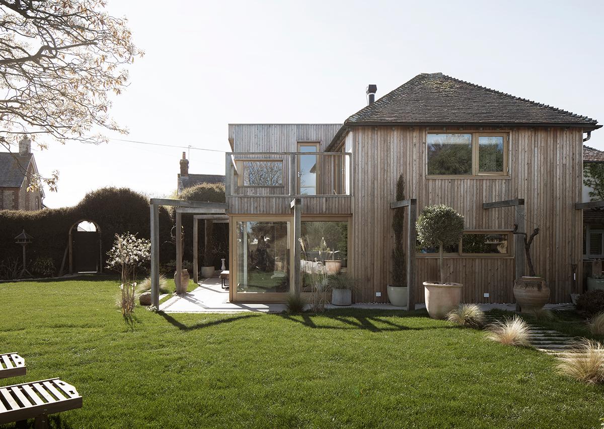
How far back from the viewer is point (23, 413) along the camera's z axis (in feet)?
10.8

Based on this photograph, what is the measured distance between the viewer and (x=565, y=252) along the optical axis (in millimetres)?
11008

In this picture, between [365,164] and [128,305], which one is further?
[365,164]

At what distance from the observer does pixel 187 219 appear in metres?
19.5

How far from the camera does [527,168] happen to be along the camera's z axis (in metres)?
11.1

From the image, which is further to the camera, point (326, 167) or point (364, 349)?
point (326, 167)

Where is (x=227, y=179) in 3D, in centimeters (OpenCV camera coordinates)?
(-176, -83, 1062)

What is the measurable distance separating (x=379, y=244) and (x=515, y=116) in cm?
454

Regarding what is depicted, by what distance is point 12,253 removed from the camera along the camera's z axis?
676 inches

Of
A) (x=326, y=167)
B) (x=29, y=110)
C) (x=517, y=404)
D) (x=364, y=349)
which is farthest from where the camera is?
(x=326, y=167)

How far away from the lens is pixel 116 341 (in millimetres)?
6715

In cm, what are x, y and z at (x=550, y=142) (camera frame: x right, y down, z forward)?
(612, -178, 1109)

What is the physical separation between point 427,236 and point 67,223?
47.9ft

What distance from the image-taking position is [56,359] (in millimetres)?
5703

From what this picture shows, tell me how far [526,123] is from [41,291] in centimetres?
1350

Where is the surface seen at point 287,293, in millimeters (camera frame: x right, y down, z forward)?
(-360, 1928, 10922)

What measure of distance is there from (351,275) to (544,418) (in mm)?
6954

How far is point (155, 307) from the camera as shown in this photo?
31.6 ft

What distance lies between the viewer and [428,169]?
36.4 ft

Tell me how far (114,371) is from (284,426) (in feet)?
8.03

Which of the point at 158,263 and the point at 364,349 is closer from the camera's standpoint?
the point at 364,349

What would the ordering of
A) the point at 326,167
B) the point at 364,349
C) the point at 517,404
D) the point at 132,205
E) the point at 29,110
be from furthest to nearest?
the point at 132,205 > the point at 326,167 > the point at 29,110 > the point at 364,349 > the point at 517,404

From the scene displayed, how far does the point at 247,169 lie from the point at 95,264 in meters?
10.4
